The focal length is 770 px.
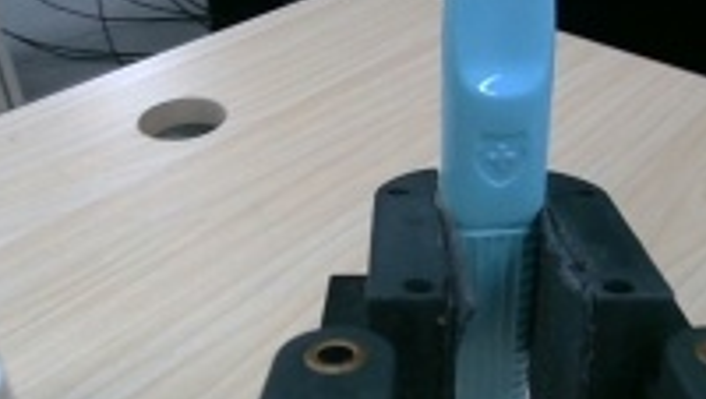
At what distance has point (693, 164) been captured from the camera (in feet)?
1.271

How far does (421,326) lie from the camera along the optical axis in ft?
0.243

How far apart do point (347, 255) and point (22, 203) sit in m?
0.161

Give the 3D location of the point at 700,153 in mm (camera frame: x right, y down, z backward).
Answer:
(187, -25, -395)

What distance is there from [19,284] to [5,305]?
0.042 feet

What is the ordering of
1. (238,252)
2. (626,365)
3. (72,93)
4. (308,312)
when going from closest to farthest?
(626,365), (308,312), (238,252), (72,93)

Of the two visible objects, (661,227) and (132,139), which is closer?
(661,227)

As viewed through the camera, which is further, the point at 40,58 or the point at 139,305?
the point at 40,58

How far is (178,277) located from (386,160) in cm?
12.6

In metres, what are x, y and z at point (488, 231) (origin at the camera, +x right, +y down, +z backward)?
(0.016, 0.004, -0.087)

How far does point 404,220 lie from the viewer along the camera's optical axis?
0.091 metres

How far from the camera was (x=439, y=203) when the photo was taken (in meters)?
0.091

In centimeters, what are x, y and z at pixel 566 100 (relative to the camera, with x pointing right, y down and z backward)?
(12.8, -5.9, -44.5)

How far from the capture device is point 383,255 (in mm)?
83

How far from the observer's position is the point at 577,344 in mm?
74

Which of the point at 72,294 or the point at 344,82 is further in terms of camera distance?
the point at 344,82

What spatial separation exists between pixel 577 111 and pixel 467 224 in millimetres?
371

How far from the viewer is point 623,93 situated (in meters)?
0.450

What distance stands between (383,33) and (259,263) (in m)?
0.250

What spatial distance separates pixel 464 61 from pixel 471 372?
0.038 m

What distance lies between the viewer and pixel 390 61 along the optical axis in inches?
19.43

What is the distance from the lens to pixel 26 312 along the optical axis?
316mm

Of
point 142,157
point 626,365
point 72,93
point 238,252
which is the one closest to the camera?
point 626,365
